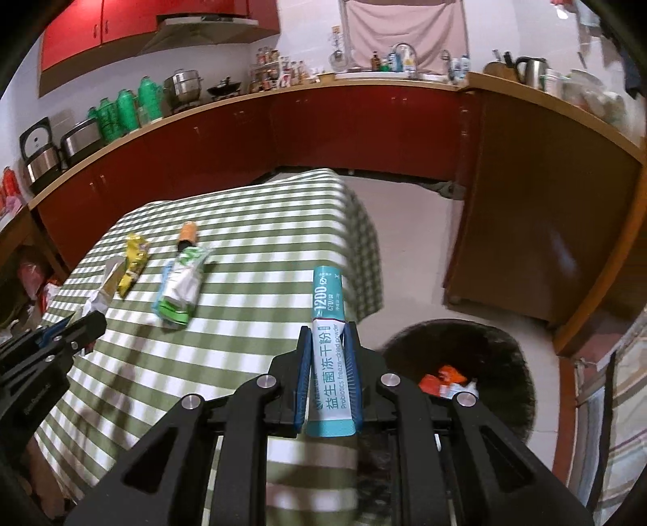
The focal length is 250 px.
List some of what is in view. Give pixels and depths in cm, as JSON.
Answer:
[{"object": "bin", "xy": [502, 356], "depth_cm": 24.7}, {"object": "teal packet", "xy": [328, 352], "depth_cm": 10.4}, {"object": "table", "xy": [251, 259], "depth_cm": 24.0}]

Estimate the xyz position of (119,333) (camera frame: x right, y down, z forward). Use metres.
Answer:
(-0.206, 0.061, 0.176)

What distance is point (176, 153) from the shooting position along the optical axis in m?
1.13

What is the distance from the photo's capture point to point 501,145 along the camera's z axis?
0.43 m

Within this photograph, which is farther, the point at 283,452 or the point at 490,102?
the point at 490,102

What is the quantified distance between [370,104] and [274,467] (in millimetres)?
1807

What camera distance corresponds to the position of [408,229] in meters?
1.25

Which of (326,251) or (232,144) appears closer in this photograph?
(326,251)

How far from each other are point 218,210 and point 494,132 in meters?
0.61

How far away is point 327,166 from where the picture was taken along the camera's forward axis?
1863mm

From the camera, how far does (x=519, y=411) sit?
0.649 ft

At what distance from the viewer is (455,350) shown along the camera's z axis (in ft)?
0.97

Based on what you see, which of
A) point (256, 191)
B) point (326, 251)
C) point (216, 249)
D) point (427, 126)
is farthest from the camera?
point (427, 126)

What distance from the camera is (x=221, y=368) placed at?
152 millimetres

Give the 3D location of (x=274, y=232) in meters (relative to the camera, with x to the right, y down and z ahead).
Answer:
(-0.060, -0.044, 0.273)

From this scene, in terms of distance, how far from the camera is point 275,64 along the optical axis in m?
1.68

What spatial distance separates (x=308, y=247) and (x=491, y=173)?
0.54 metres

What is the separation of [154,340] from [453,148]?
70.26 inches
